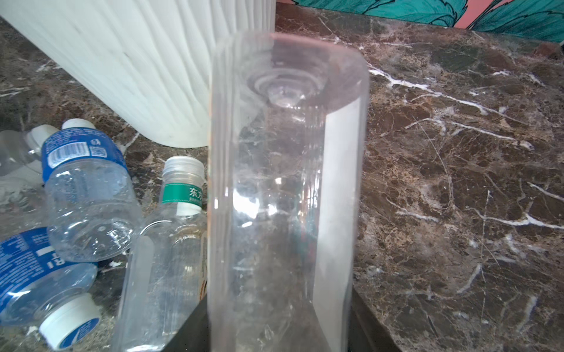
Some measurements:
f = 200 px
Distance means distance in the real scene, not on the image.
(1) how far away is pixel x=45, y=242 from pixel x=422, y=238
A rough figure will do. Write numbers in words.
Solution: Three hundred sixty-two millimetres.
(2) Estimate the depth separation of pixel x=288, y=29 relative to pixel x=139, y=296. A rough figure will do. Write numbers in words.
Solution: One hundred ninety-four millimetres.
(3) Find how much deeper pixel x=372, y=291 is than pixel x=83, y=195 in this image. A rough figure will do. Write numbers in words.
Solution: Thirty-nine millimetres.
